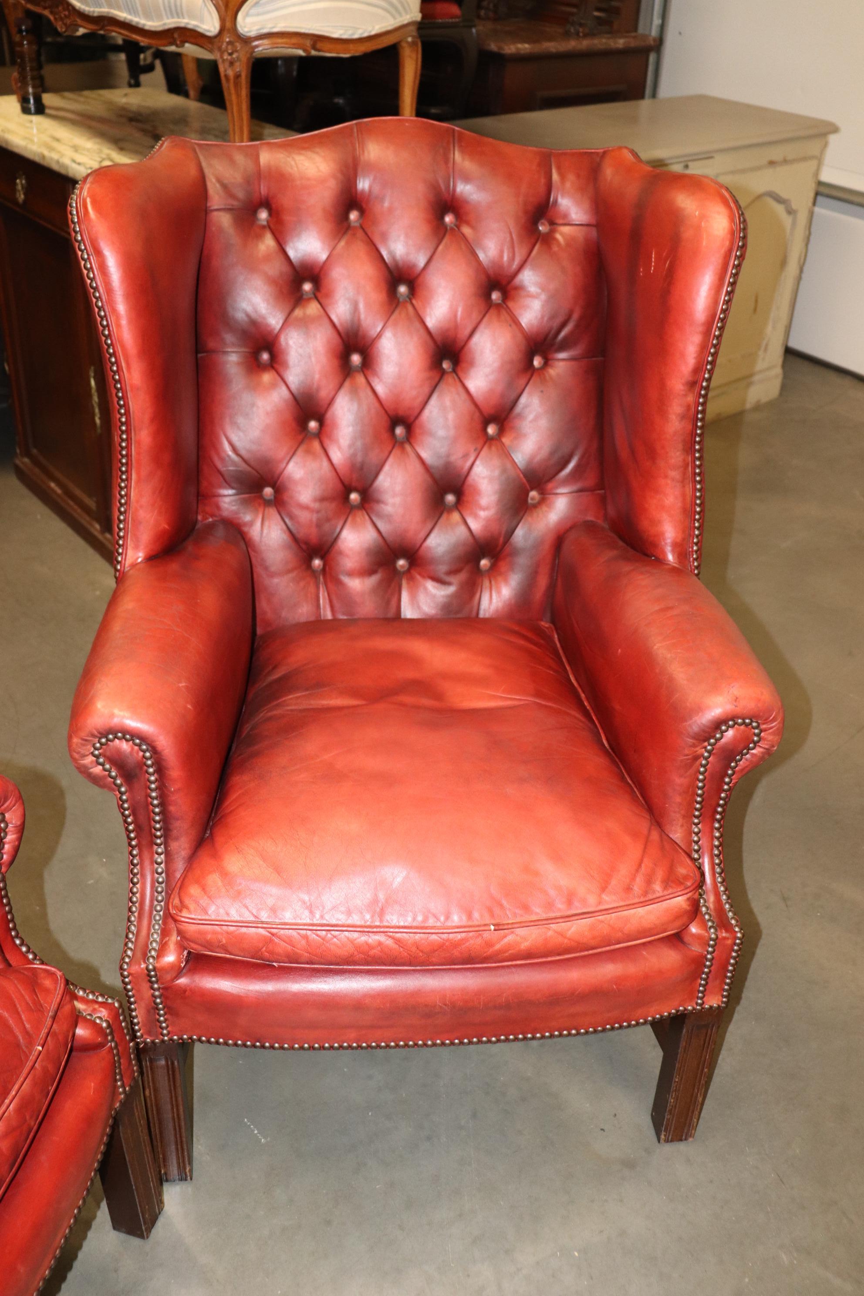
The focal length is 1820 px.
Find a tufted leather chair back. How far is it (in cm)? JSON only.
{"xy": [408, 362], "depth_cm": 232.5}
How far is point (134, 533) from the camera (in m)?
2.148
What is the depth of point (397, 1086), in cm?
224.6
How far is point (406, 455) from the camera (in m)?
2.355
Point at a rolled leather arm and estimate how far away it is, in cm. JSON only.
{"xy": [167, 692], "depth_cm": 190.7}
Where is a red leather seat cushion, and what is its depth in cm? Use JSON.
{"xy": [424, 809], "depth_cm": 194.8}
